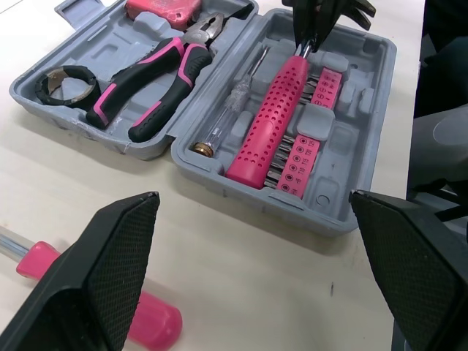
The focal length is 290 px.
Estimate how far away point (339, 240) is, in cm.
16.0
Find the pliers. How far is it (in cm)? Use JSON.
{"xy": [187, 50], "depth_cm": 22.7}
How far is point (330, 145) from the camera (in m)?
0.197
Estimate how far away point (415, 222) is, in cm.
6.8
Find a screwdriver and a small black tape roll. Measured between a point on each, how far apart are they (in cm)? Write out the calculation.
Screwdriver: at (235, 104), depth ≈ 20.1 cm
Small black tape roll: at (51, 80), depth ≈ 21.0 cm
Difference across the image ≈ 13.6 cm
Depth difference = 21.0 - 20.1 = 0.9 cm
Total distance = sqrt(difference across the image^2 + depth difference^2) = sqrt(13.6^2 + 0.9^2) = 13.6 cm
